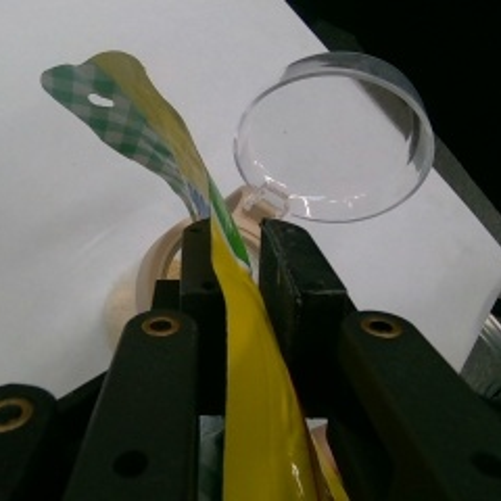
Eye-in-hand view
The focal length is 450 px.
Is this statement true or false: the lid is not to the left of the packet at [247, 345]? Answer: True.
Should I tell a person facing the camera to turn to their right from the packet at [247, 345] to find the lid? Answer: No.
Reading the image from its top edge downward, does the packet at [247, 345] come after the lid? Answer: Yes.
